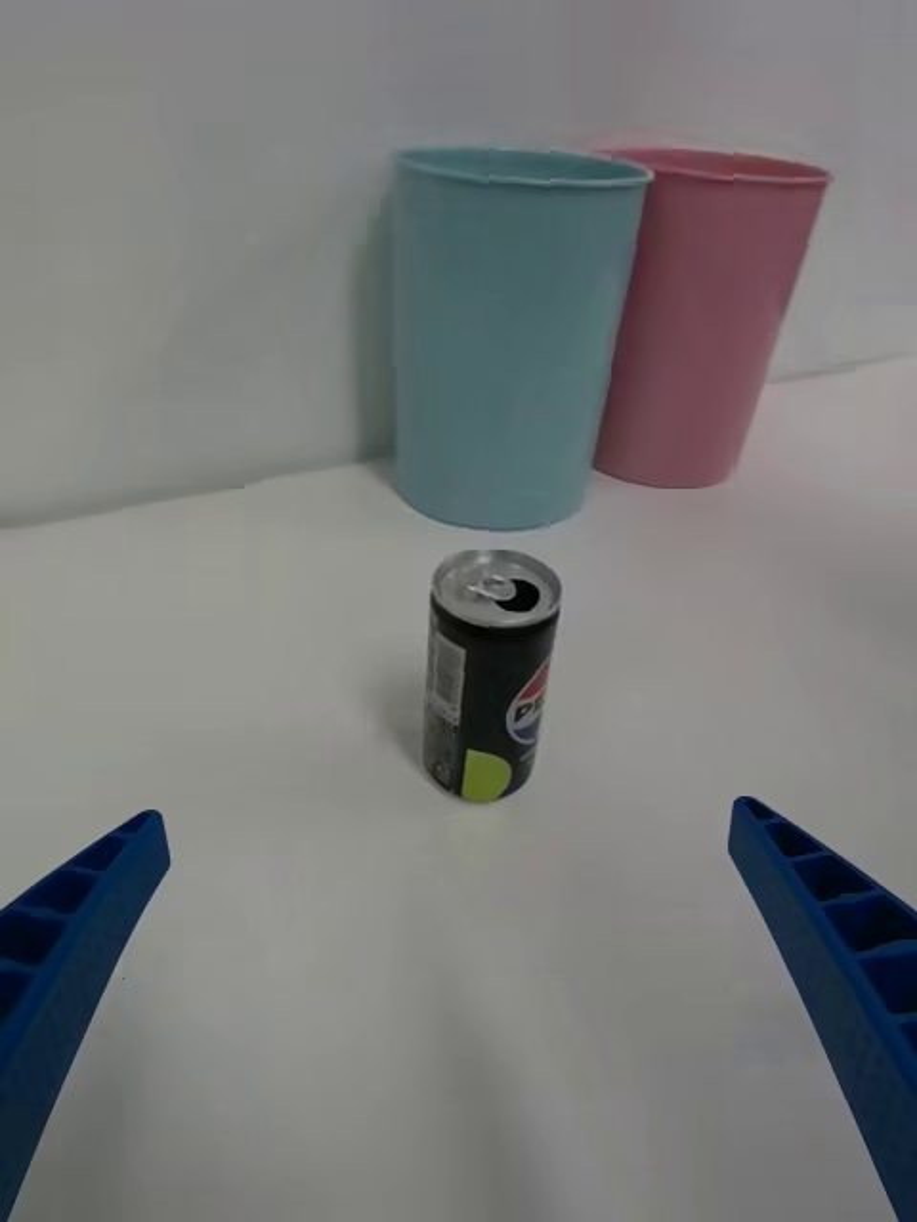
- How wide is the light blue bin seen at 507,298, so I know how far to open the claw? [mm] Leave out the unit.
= 145
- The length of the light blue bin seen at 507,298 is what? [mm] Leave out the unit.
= 263
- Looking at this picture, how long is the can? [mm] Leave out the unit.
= 113
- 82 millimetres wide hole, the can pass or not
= Yes.
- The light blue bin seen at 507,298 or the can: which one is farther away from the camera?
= light blue bin
